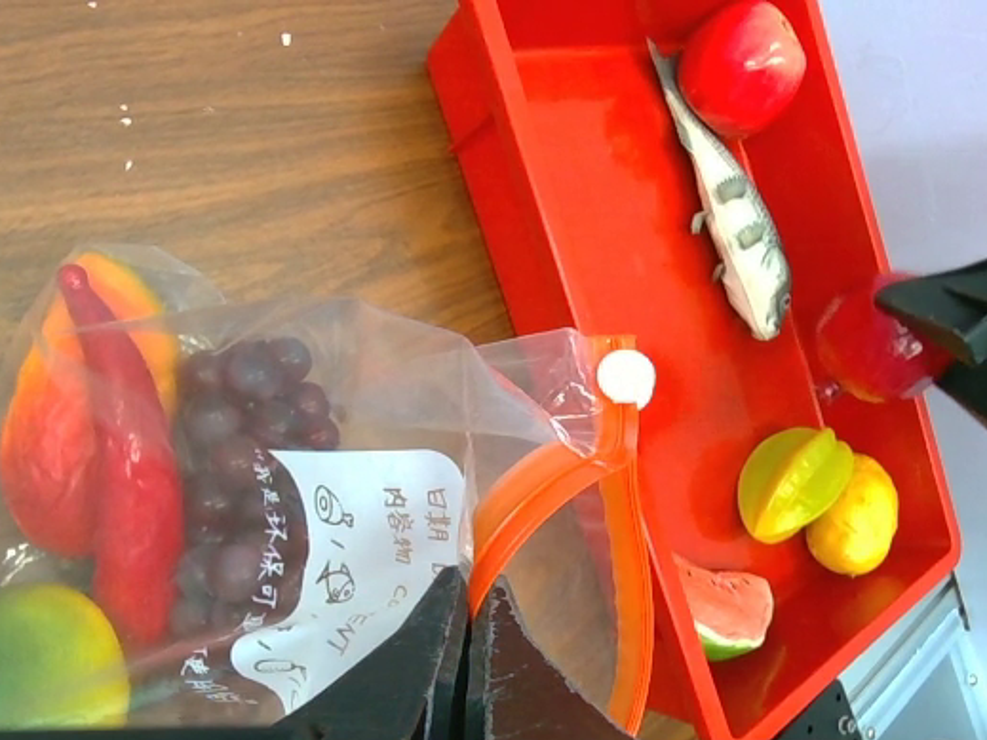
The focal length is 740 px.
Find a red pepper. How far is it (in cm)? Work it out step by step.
Location: (137, 533)
Edges: (111, 313), (150, 644)
Size in pixels = √((150 − 111)² + (644 − 313)²) = 333 px
True size ≈ 13.9 cm
Distance from the camera = focal length × true size / size in pixels = 740 × 13.9 / 333 = 30.9 cm
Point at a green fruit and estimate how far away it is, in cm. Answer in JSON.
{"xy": [23, 657], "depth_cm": 27.9}
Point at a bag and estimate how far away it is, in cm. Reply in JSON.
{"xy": [227, 495], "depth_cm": 31.7}
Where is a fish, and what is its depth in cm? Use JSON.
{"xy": [755, 271], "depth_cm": 49.7}
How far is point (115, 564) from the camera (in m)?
0.298
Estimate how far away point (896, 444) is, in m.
0.544
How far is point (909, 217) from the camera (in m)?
0.569
